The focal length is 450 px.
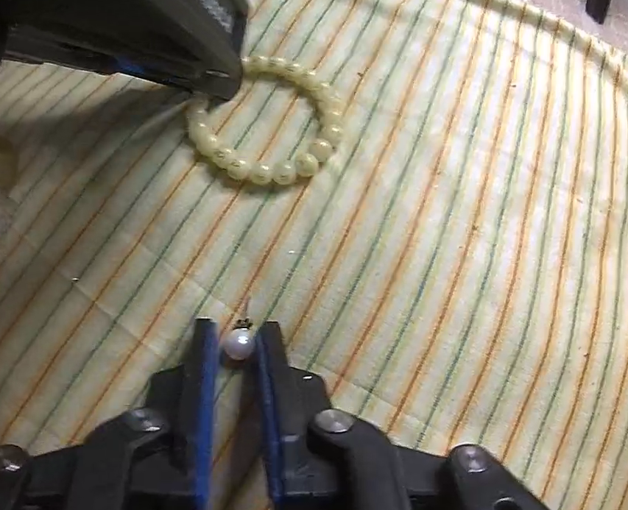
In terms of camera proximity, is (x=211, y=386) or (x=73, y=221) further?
(x=73, y=221)

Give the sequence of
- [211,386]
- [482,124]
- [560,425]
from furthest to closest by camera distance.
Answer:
1. [482,124]
2. [560,425]
3. [211,386]

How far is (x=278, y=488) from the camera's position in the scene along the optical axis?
0.236 feet

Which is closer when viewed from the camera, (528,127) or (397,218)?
(397,218)

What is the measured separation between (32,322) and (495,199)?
0.507 feet

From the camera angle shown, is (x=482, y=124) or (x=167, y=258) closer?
(x=167, y=258)

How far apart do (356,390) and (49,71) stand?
16.8 centimetres

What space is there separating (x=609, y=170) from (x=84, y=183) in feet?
0.662

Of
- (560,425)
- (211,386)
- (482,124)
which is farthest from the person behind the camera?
(482,124)

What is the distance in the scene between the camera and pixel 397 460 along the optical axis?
0.074 metres

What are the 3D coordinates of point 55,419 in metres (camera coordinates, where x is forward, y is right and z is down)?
(0.108, -0.071, 0.049)

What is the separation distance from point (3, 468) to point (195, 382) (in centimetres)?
4.5

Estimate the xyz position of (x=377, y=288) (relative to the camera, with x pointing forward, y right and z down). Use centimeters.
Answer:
(13.1, 1.8, 1.0)

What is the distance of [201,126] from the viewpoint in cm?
14.7

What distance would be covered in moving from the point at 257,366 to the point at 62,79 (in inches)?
5.36

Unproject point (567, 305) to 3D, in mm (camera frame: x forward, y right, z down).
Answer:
(133, 85, 18)

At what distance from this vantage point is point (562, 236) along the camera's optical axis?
0.470 ft

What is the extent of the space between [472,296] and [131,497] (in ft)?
0.350

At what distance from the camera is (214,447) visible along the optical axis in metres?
0.110

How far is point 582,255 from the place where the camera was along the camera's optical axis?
141 millimetres

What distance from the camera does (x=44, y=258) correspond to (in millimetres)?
125

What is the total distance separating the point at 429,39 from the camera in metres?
0.173

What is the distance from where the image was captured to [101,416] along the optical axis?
110mm
